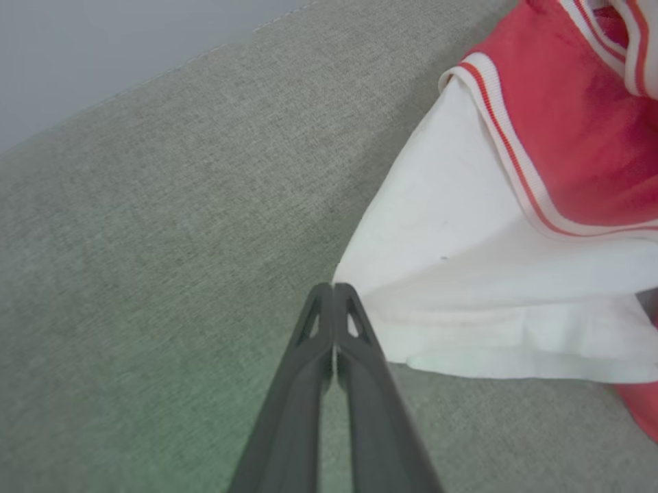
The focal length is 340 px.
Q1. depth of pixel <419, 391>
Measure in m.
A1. About 0.122 m.

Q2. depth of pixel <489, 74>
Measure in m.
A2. About 0.144 m.

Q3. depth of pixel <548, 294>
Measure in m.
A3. About 0.118 m.

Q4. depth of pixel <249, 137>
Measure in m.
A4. About 0.139 m.

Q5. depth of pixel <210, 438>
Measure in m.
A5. About 0.110 m.

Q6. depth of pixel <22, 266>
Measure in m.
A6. About 0.118 m.

